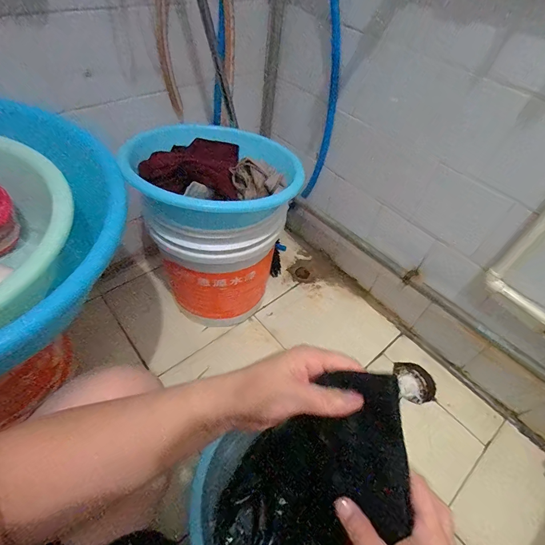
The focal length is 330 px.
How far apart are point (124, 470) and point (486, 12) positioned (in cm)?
74.6

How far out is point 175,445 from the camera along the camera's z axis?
271 mm

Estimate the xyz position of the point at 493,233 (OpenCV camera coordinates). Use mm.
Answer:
(425, -75, 628)

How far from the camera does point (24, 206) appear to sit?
765mm

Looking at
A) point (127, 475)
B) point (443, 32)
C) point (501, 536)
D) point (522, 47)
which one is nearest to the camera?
point (127, 475)

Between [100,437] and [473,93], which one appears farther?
[473,93]

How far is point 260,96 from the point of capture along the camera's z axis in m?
0.872

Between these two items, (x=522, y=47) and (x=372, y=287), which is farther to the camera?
(x=372, y=287)

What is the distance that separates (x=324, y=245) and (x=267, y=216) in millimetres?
441

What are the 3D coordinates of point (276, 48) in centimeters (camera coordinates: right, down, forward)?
(0.9, -53.2, 77.6)

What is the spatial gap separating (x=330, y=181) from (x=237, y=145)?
0.908 ft

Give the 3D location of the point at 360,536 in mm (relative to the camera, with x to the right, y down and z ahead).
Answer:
(72, 215, 266)

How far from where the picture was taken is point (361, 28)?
632 millimetres

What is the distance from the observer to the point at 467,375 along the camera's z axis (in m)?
0.842

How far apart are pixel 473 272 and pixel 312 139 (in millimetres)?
550

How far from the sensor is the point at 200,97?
0.797 meters

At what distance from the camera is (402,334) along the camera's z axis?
910mm

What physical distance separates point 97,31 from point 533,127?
0.755 meters

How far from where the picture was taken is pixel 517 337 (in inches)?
28.18

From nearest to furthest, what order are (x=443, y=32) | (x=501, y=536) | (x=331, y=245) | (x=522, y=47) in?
(x=522, y=47), (x=443, y=32), (x=501, y=536), (x=331, y=245)

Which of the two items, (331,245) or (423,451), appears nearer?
(423,451)

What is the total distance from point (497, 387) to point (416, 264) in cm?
36.3

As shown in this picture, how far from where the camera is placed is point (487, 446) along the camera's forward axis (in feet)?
2.464
